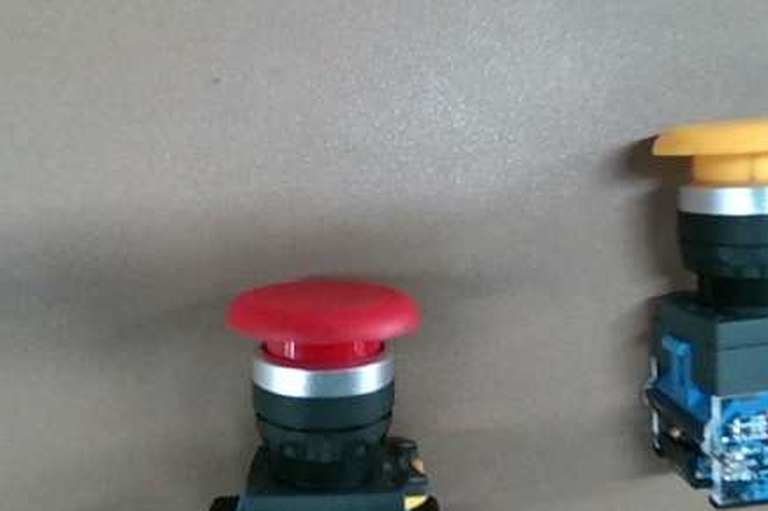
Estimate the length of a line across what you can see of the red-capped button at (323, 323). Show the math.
True span ≈ 3.6 cm
Opposite edges: (228, 323), (418, 323)
Apparent span = 418 − 228 = 190 px
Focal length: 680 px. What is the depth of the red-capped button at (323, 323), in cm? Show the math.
Depth = focal length × true span / apparent span = 680 × 3.6 / 190 = 12.9 cm
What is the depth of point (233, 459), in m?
0.16
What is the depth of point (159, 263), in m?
0.15
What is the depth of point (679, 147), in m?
0.13
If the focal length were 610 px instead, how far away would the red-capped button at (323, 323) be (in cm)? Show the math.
Depth = focal length × true span / apparent span = 610 × 3.6 / 190 = 11.6 cm
